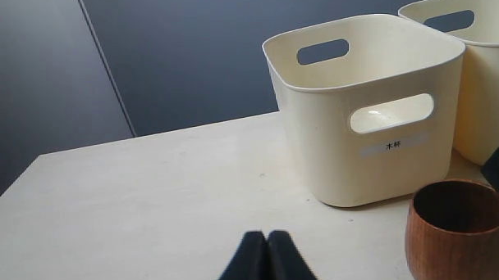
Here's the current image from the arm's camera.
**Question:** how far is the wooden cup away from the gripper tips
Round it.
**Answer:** About 21 cm straight-line.

